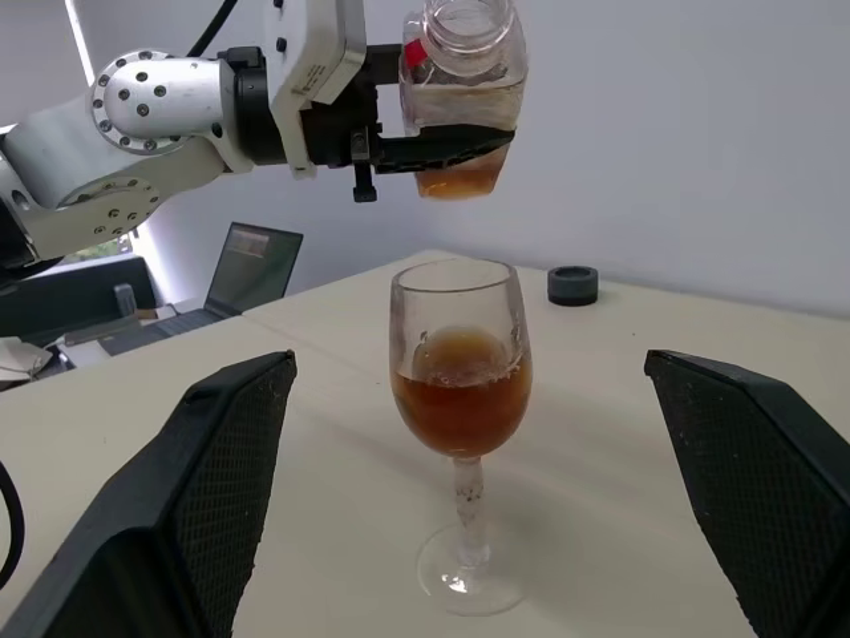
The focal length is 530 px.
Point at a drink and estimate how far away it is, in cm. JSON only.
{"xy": [457, 180], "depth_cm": 28.4}
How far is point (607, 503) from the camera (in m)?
0.33
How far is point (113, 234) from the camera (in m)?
0.29
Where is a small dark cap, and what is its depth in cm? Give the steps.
Location: (574, 285)
Opposite edges: (547, 286), (598, 286)
Size in pixels = 598 - 547 = 51 px
Actual size ≈ 6.0 cm
Depth = focal length * actual size / size in pixels = 530 * 6.0 / 51 = 62.4 cm
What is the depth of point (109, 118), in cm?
25.5
